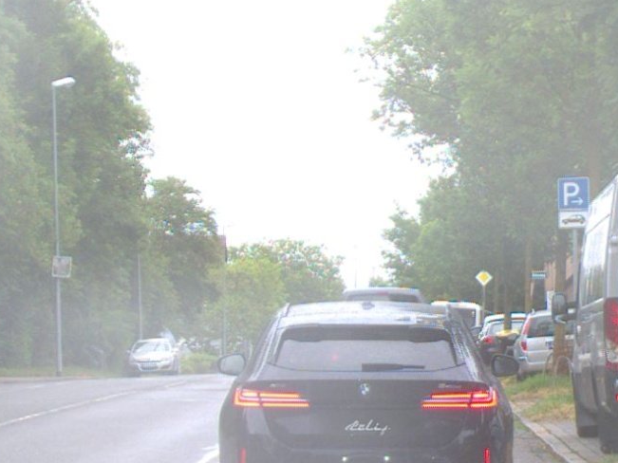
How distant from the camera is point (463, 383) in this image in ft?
64.9

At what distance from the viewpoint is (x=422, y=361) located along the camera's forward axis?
19.8 m

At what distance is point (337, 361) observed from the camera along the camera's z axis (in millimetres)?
19813

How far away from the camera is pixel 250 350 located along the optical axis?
64.8 feet

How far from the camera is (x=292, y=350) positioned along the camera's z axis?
1976 cm

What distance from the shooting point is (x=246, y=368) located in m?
22.5

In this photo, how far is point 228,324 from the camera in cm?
1966

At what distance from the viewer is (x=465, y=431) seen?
64.5 feet

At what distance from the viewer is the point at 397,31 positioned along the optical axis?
54011mm
